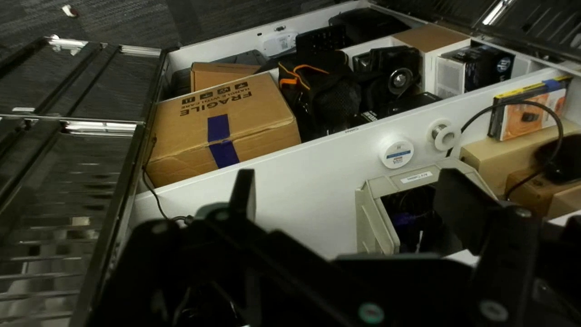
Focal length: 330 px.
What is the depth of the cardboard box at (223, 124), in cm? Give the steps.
Real size ≈ 30.6 cm
Edges: (154, 146), (287, 105)
Apparent size = √((287 − 154)² + (146 − 105)²) = 139 px
Distance from the camera = focal length × real size ÷ apparent size = 330 × 30.6 ÷ 139 = 72.6 cm
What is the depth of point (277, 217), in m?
0.683
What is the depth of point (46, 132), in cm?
67.1
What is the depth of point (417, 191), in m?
0.651
